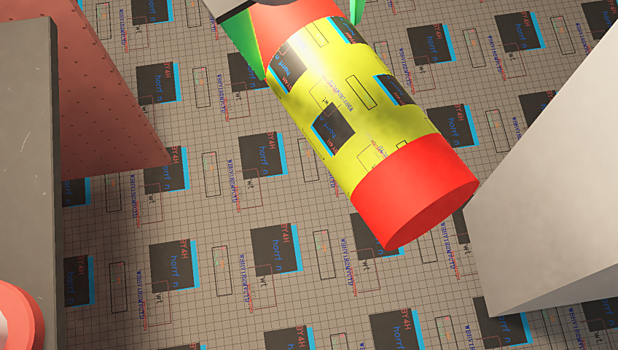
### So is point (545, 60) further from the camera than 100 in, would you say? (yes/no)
No

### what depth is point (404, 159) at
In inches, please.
15.0 in

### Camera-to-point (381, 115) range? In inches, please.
15.5 in

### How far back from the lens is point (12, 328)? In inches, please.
26.4 in

